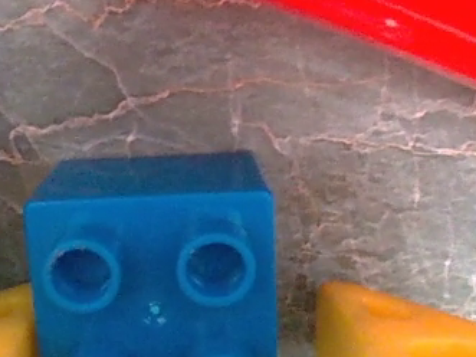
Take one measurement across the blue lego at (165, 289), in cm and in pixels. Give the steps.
True span: about 3.1 cm
Endpoints: (33, 296), (275, 285)
Span in pixels = sqrt((275 - 33)^2 + (296 - 285)^2) = 242 px
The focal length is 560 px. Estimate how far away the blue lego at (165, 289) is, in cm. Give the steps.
Distance = focal length * true span / span in pixels = 560 * 3.1 / 242 = 7.2 cm
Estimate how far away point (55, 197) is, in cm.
7.2
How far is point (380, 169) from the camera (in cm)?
9.0
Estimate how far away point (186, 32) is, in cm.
8.6
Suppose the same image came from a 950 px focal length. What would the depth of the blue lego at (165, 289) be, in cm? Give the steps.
Distance = focal length * true span / span in pixels = 950 * 3.1 / 242 = 12.2 cm
